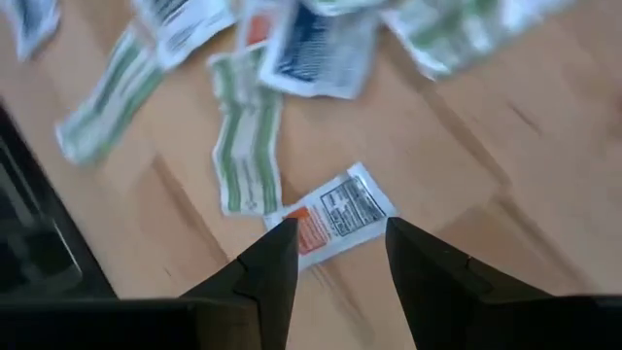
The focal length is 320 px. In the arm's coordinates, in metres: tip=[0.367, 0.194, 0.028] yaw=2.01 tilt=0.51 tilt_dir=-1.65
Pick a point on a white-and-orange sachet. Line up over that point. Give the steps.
White-and-orange sachet: pixel (335, 216)
Going straight down, the gripper lands at: (371, 210)
Offset right in the image ≈ -0.016 m
Offset up in the image ≈ -0.004 m
Image right, in the arm's axes = (cos(yaw), sin(yaw)) = (cos(2.01), sin(2.01)) = (-0.425, 0.905)
Image up, in the arm's axes = (-sin(yaw), cos(yaw)) = (-0.905, -0.425)
Move = offset right * image right + offset up * image up = -0.016 * (-0.425, 0.905) + (-0.004) * (-0.905, -0.425) = (0.010, -0.013) m
Target = tip + move = (0.367, 0.194) + (0.010, -0.013) = (0.377, 0.181) m
Length of the move = sqrt(0.010^2 + (-0.013)^2) = 0.016 m
Lined up to begin with (within 0.02 m)? 0.016 < 0.02, so yes
